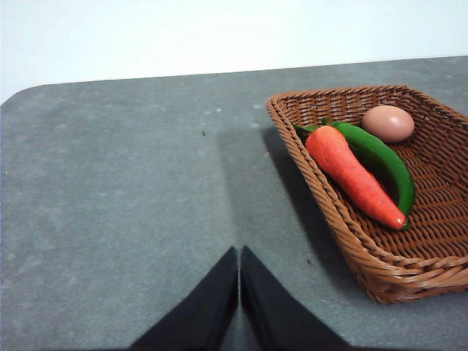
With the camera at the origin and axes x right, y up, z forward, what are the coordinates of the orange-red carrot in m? 0.089, 0.031, 0.338
